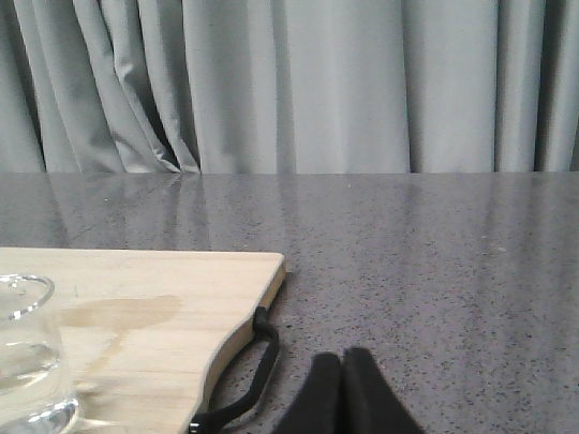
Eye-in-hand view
> Find the left/right offset of the board at pixel (150, 323) relative to the tips of the gripper. [centimeters] Tell me briefly.
The side-to-side move that centers the gripper on the board at pixel (150, 323) is 11.3cm left.
> Tell me how much farther the gripper must advance to line up with the board at pixel (150, 323). [centimeters] Tell me briefly.
The approach depth from the fingertips to the board at pixel (150, 323) is about 17.6cm.
